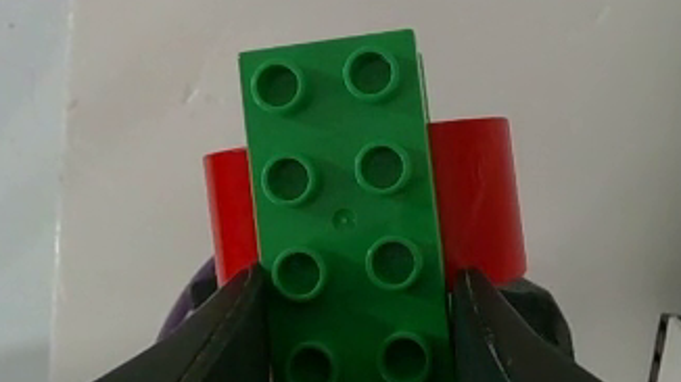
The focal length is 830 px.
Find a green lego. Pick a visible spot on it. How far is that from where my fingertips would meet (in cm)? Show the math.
Where the fingertips would meet: at (365, 282), depth ≈ 14.9 cm
Green lego: at (337, 111), depth ≈ 13.9 cm
Forward = object depth - fingertip depth = 13.9 - 14.9 = -1.0 cm
Right of the fingertips ≈ -0.4 cm
Down from the fingertips ≈ -3.0 cm
Straight-line distance = √(forward² + right² + down²) = √((-1.0)² + (-0.4)² + (-3.0)²) = 3.2 cm
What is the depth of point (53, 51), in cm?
75.5
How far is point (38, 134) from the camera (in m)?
0.773
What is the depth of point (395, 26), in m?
0.687
